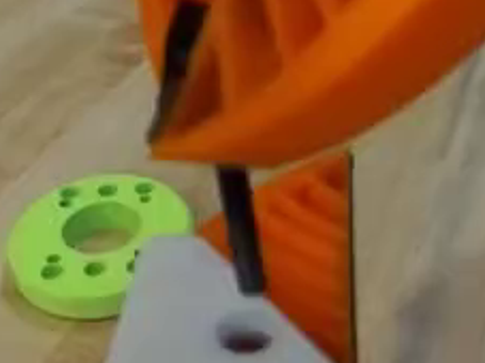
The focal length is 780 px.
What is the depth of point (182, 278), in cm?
11.5
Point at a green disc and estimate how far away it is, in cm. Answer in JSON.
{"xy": [84, 229], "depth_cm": 39.6}
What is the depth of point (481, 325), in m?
0.369
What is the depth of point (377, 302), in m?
0.378
